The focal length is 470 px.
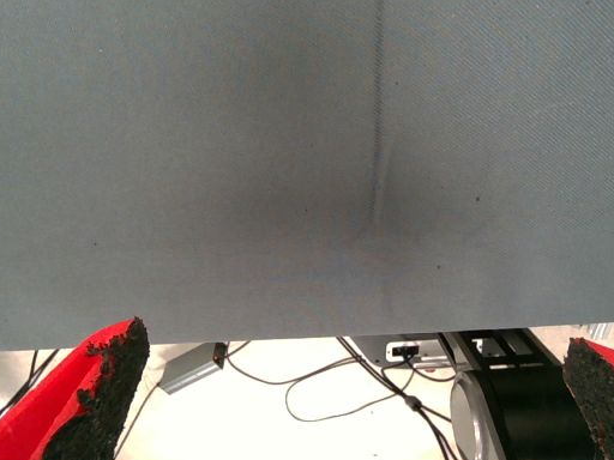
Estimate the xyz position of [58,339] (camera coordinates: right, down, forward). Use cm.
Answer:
(-12.9, 5.7, 24.1)

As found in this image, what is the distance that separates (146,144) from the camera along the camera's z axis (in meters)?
0.188

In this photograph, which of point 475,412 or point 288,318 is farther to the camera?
point 475,412

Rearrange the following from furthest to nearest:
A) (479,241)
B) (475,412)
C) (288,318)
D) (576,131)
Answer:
(475,412) > (288,318) > (479,241) > (576,131)

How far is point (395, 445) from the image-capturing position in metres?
1.628

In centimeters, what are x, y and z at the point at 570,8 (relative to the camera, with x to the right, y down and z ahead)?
(9.5, -8.0, 16.5)

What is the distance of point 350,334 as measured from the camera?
0.243 metres

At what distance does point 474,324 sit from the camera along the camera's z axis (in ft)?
0.791

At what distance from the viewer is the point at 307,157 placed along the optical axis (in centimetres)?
19.2

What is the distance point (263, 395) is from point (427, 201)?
1412mm

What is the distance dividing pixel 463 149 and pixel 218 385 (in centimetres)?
141.6

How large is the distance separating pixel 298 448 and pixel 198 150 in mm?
1655

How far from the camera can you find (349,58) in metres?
0.172

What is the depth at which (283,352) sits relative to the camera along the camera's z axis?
4.576 ft

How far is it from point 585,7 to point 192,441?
1734mm

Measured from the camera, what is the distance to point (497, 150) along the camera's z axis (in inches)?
7.58

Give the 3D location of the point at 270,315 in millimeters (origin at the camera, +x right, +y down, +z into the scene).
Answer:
(-18, 43, 236)

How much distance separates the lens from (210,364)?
4.382 feet

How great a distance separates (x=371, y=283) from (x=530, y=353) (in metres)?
0.506

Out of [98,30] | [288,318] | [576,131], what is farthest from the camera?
[288,318]

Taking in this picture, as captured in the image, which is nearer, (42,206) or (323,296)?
(42,206)

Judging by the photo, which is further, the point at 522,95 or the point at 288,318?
the point at 288,318

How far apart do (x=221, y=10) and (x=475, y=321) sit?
18.8cm
